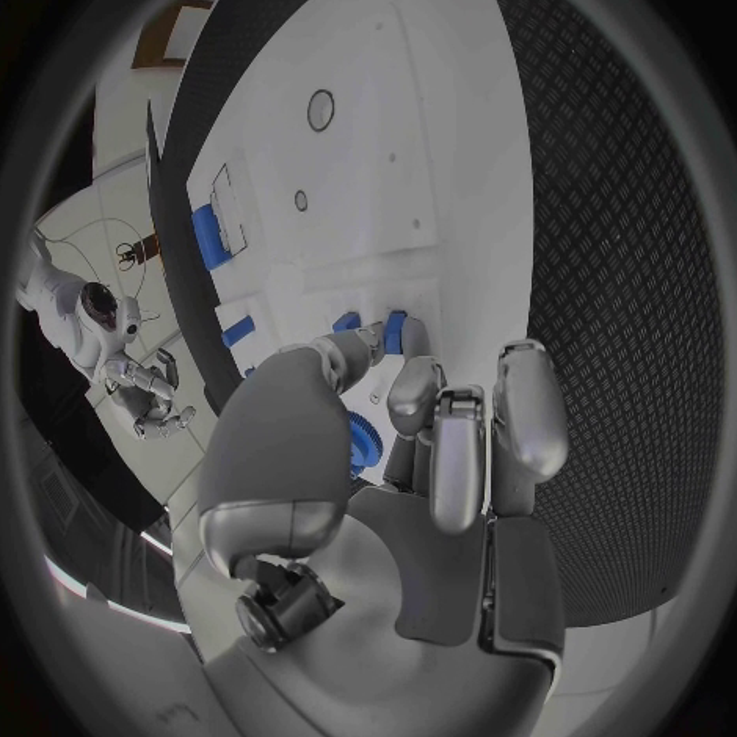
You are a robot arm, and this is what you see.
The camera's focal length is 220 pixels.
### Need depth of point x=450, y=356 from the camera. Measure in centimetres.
12.8 centimetres from the camera.

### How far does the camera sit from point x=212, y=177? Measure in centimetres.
Around 16.8 centimetres.

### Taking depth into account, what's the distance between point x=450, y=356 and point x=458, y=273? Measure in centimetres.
That's roughly 4.3 centimetres.

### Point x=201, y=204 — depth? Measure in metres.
The camera is 0.201 metres from point x=201, y=204.

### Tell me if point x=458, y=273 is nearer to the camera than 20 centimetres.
Yes

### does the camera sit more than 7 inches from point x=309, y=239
No

